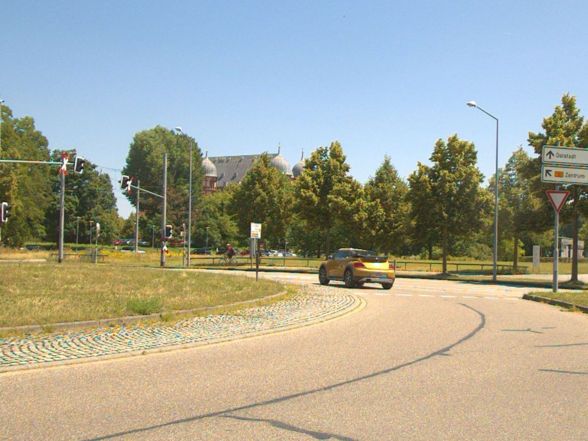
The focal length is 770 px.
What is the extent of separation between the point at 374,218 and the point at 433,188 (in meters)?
8.05

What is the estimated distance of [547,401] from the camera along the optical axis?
300 inches

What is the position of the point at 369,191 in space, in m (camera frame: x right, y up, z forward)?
(6.31, 2.30, 63.93)

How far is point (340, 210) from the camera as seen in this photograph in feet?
190

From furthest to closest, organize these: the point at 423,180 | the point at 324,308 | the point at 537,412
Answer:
the point at 423,180
the point at 324,308
the point at 537,412

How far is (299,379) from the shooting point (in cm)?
834

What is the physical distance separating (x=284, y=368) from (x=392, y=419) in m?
2.81

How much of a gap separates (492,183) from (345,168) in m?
11.2

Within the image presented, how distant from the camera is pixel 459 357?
10.6 metres

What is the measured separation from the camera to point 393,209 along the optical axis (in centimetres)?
6579

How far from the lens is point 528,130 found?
44.6m

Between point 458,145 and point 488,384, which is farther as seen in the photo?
point 458,145

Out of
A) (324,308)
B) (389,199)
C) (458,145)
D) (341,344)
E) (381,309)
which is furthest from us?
(389,199)

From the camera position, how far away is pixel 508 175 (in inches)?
2226

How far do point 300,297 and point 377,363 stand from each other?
9764 millimetres

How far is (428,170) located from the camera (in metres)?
51.7

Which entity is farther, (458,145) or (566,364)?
(458,145)

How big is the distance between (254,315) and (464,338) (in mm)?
4088

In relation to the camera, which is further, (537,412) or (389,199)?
(389,199)

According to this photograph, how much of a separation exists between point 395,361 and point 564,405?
2.98m

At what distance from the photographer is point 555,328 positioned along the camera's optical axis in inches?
581

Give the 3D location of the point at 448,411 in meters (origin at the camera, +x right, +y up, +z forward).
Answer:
(1.42, -1.67, 6.95)

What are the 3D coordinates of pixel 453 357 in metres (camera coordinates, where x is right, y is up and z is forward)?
(2.22, -1.82, 10.59)
